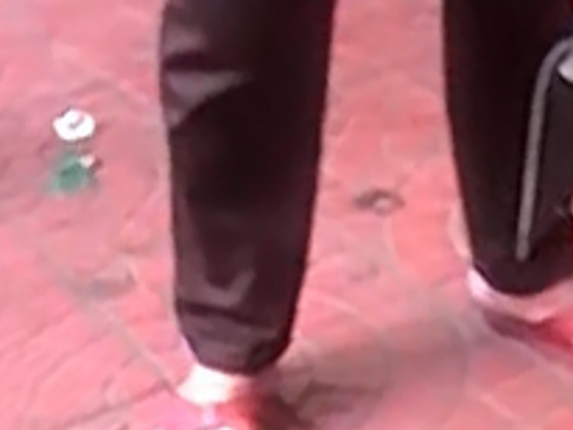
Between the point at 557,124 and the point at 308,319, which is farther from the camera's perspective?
the point at 308,319

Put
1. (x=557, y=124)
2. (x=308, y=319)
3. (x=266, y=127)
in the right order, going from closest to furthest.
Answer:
(x=557, y=124) → (x=266, y=127) → (x=308, y=319)

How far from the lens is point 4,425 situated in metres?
1.555

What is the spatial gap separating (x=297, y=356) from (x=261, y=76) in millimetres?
340

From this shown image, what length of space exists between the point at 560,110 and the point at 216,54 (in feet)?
1.795

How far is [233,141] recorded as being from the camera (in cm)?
134.2

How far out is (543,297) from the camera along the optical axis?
1.451 m

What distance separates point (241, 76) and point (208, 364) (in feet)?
0.815

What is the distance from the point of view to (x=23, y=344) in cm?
166.3

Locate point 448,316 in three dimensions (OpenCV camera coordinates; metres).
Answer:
(0.144, 0.091, 1.600)

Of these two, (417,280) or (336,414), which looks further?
(417,280)

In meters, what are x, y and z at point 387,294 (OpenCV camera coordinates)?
(0.093, 0.074, 1.656)

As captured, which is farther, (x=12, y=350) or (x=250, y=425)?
(x=12, y=350)

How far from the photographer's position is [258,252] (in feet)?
4.551

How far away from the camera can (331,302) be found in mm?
1644

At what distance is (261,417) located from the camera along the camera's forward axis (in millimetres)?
1407

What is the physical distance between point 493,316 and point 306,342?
0.560 feet

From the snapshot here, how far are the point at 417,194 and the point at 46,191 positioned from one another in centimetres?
39.9

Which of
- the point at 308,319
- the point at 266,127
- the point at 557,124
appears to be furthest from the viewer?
the point at 308,319

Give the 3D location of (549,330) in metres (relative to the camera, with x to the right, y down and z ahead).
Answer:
(0.212, 0.094, 1.453)

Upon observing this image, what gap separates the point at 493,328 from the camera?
1505mm

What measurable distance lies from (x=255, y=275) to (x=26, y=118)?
0.892 m

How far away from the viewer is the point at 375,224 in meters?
1.774
